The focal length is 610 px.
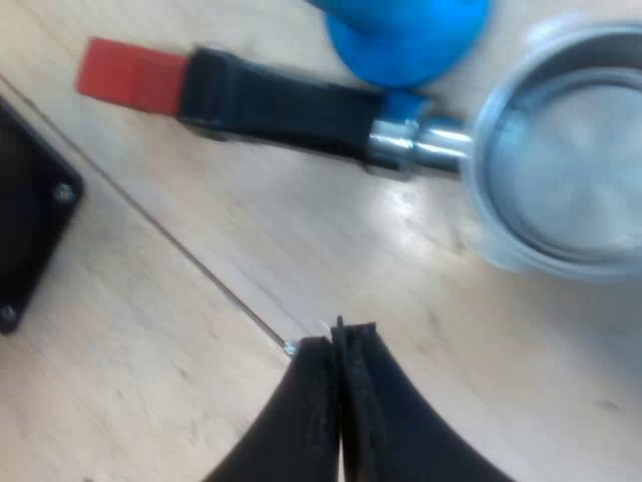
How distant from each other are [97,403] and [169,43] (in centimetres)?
15.7

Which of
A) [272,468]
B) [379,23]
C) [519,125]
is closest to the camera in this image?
[272,468]

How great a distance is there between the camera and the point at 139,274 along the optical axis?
25.1 centimetres

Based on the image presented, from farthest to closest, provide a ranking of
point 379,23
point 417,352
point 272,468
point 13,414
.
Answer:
point 13,414 > point 417,352 > point 379,23 > point 272,468

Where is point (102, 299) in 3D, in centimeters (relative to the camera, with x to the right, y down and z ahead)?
(-9.7, 2.0, 26.3)

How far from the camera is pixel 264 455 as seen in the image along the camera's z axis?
2.90 inches

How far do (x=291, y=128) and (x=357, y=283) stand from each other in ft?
0.19

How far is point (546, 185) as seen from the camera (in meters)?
0.17

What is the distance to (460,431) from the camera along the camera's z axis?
199 mm

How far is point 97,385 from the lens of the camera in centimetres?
27.2

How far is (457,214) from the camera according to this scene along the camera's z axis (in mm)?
187

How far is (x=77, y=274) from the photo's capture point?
0.27 meters

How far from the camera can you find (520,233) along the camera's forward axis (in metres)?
0.18

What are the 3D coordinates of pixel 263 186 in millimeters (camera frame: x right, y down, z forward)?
(-24, -23, 218)

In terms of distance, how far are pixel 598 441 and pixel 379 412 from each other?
0.401 feet

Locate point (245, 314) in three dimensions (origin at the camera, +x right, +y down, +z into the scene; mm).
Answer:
(-32, 24, 230)

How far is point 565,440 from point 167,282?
155mm

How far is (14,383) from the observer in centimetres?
29.8

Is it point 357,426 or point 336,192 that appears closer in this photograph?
point 357,426

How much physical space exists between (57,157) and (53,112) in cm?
1.9

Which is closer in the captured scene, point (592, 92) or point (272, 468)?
point (272, 468)

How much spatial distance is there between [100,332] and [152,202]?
0.07 metres

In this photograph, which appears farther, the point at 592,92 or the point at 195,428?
the point at 195,428
